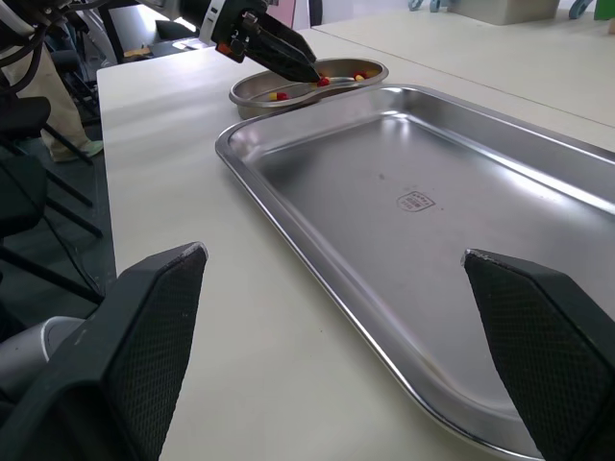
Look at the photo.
> Estimate the distance that separates the spot at (260, 326) and the spot at (344, 84). I need it in m. A rough figure will do.
0.27 metres
> Work out which of the spot at (344, 84) and the spot at (542, 369) is closer to the camera.
The spot at (542, 369)
> What's the distance from my viewpoint to the spot at (587, 31), in m? A rough figure will do.
0.56 metres
> Verify: the spot at (322, 37) has smaller depth from the camera than the spot at (260, 326). Yes or no?
No
> Next, the distance between the spot at (145, 142) and the spot at (542, 369). I need it in m. A rough figure will do.
0.39 metres
